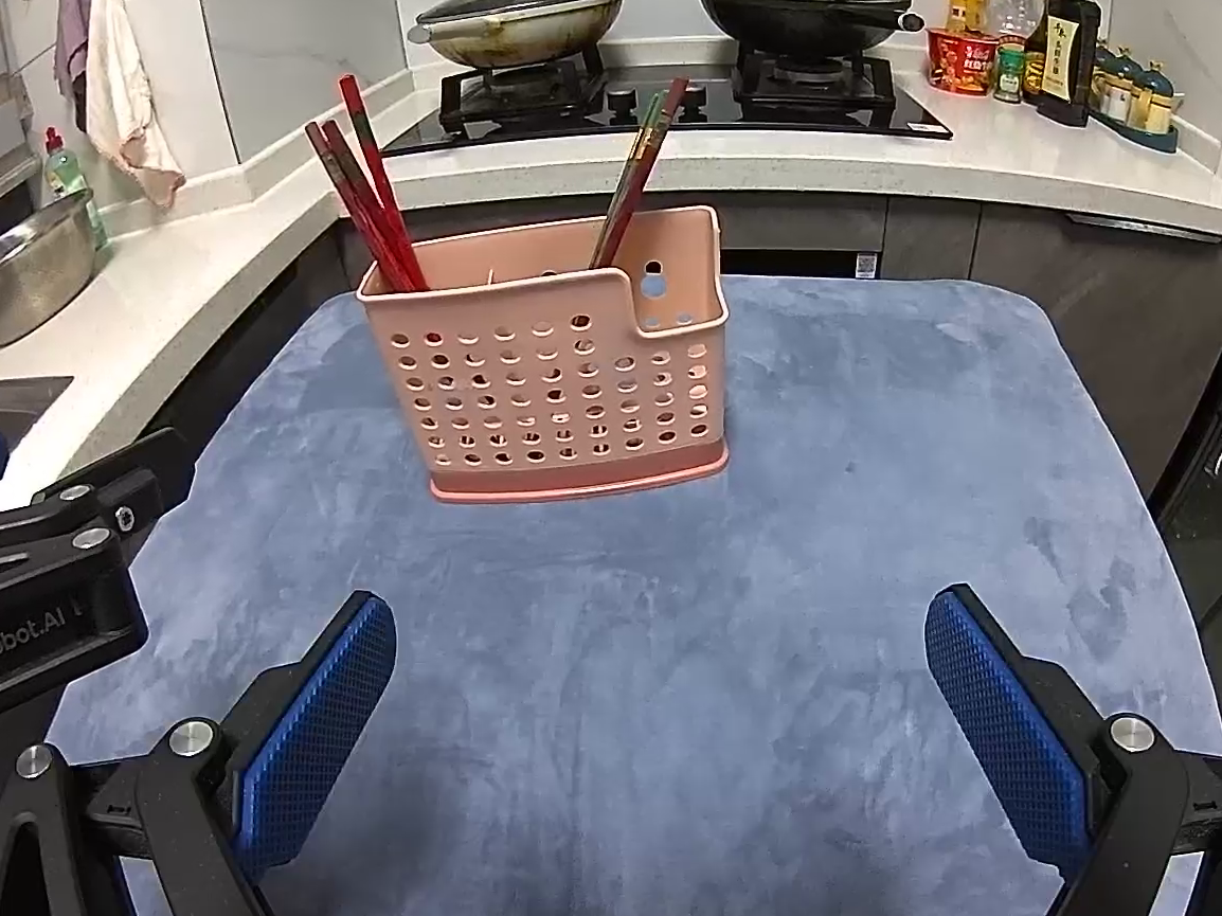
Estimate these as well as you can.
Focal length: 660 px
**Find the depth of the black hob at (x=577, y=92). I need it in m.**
0.897 metres

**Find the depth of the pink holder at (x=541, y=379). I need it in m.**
0.334 metres

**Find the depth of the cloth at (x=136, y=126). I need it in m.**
0.585 metres

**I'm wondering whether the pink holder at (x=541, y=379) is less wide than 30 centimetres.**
yes

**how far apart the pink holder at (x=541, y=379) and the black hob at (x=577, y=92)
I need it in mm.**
734 millimetres

